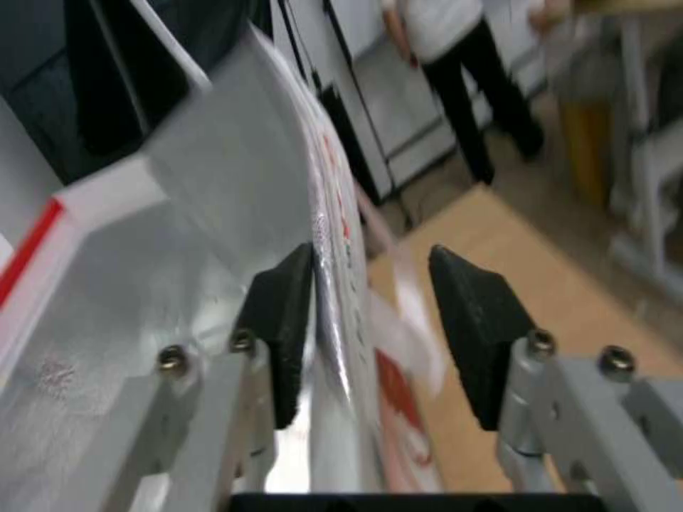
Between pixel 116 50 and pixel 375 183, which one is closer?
pixel 116 50

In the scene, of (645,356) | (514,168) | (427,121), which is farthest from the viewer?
(427,121)

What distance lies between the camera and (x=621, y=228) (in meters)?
1.320

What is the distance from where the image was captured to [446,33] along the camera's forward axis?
1.624 metres

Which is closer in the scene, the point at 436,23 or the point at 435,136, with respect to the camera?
the point at 436,23

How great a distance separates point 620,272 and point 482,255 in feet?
3.372

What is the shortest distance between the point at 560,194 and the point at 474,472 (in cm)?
163.5

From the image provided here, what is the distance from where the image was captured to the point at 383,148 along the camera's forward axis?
8.659 feet

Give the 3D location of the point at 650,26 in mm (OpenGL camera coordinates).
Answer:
(811, 457, -890)

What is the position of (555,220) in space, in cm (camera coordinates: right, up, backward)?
(97.6, 13.3, -155.3)

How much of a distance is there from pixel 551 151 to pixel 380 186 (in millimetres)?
1200

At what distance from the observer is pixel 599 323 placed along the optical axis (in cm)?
36.2

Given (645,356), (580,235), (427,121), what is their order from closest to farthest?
1. (645,356)
2. (580,235)
3. (427,121)

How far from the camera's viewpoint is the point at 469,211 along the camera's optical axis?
631 millimetres

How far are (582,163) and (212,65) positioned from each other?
143.5 centimetres

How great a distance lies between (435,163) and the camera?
2.672 m

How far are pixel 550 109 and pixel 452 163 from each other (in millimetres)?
649

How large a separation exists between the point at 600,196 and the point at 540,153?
582 millimetres

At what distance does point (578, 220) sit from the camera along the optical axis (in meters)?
1.476

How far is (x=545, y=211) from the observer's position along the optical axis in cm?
162.9

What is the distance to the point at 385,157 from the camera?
2.659 metres

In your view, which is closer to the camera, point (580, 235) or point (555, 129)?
point (580, 235)

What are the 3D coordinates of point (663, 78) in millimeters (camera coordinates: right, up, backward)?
(920, 387, -969)
